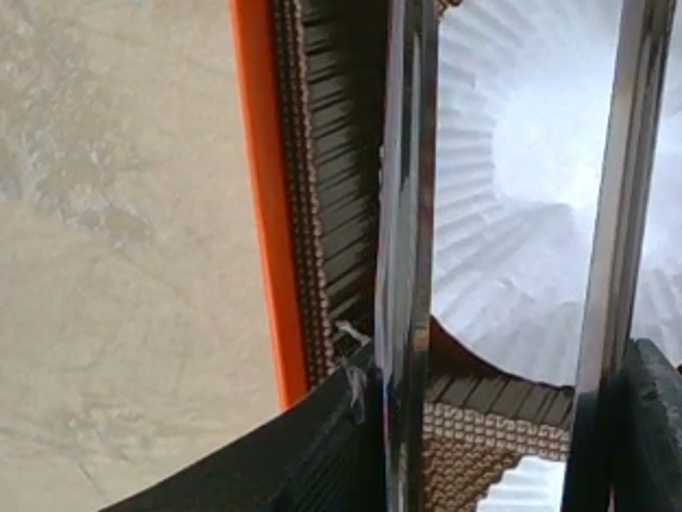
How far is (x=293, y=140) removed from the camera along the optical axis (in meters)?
0.202

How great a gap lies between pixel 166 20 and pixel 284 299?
0.097m

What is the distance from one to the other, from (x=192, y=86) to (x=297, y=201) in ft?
0.259

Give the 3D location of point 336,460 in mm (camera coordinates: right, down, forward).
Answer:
(0, 20, 98)

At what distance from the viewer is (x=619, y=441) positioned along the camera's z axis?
11.3 centimetres

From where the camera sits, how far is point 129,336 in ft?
1.070

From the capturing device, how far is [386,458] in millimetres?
112

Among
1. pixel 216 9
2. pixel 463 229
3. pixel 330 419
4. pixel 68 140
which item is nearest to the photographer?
pixel 330 419

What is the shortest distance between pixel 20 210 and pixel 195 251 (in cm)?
6.6

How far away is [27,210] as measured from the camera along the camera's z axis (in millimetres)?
327

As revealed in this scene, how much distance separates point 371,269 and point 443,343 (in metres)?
0.024

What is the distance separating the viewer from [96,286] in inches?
12.78

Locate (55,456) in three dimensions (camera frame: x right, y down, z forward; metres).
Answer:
(-0.098, 0.071, 0.372)

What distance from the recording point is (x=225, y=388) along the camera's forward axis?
0.314 m

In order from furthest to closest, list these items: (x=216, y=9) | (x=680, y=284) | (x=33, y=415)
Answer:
(x=33, y=415)
(x=216, y=9)
(x=680, y=284)

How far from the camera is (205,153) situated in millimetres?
280

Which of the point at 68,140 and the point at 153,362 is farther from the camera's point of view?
the point at 153,362

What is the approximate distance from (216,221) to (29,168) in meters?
0.069

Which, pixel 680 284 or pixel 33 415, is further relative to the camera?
pixel 33 415

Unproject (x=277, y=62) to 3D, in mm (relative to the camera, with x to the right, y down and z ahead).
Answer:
(-12, -39, 196)

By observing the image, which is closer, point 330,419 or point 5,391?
point 330,419

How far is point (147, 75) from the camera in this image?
27.9 cm

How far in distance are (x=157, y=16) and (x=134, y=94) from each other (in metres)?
0.026
